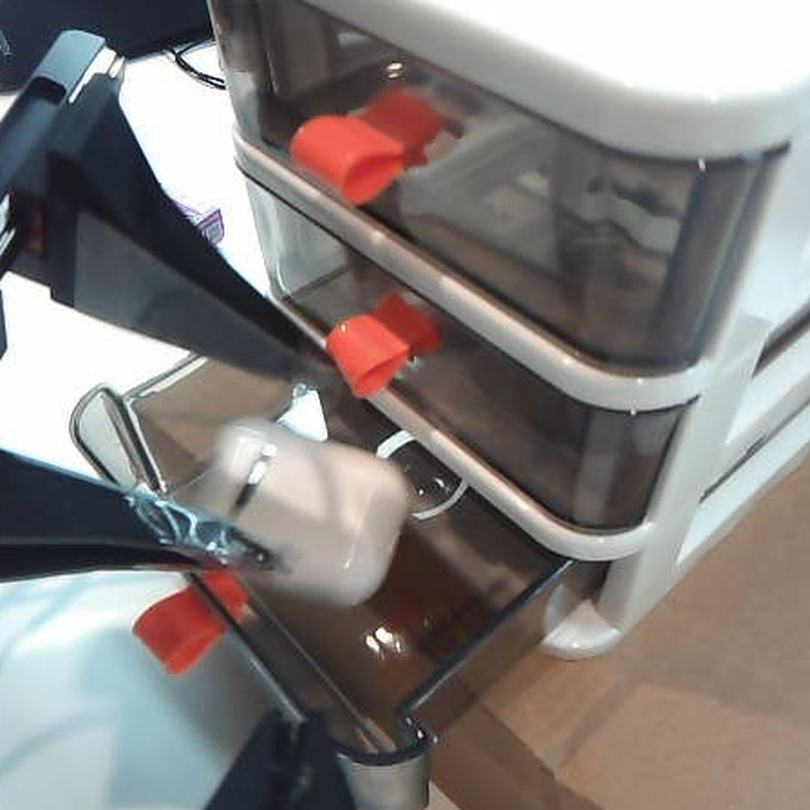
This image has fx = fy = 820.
[request] distance gripper fingertips→the drawer near <602, 243> (cm)? Tell me briefly.
[reply] Around 8.0 cm, I'd say.
